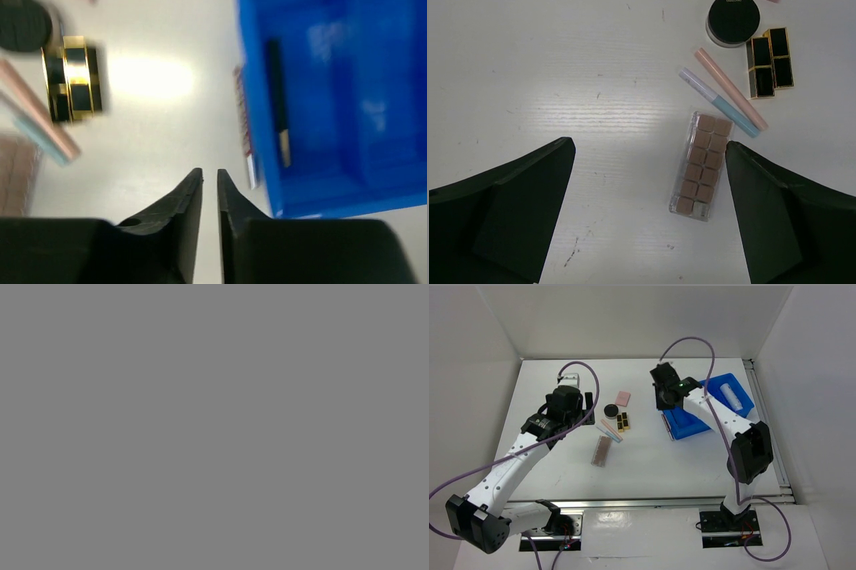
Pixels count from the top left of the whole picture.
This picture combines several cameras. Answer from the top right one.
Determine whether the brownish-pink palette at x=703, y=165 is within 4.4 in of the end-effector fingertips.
No
